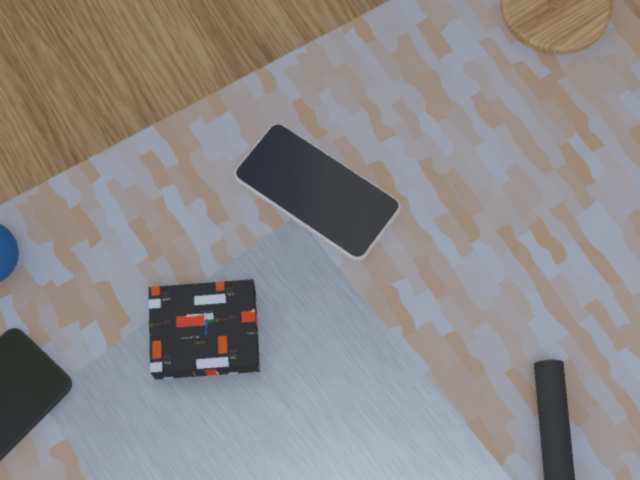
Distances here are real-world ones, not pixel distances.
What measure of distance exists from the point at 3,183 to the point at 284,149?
87.9 centimetres

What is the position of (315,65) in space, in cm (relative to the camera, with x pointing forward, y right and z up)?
(100.6, -0.4, 16.5)

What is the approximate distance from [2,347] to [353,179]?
338 millimetres

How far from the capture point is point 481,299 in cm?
92.4

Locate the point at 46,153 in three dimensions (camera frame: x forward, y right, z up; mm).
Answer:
(1724, -443, 140)

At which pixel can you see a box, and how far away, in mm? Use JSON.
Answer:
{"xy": [203, 329], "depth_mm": 888}

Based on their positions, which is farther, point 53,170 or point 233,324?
point 53,170

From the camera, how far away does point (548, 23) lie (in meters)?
1.00

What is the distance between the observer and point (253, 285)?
2.958 feet

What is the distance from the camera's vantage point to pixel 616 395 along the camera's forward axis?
893 mm

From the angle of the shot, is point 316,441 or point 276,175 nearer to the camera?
point 316,441

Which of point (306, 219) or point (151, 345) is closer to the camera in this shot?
point (151, 345)

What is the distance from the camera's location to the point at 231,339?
88.5 centimetres

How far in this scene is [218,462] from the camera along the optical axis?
0.88 m

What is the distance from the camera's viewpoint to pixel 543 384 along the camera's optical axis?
0.87 m

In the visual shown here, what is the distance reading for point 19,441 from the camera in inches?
34.79

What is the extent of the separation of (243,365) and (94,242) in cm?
18.4

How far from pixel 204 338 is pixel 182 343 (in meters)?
0.02
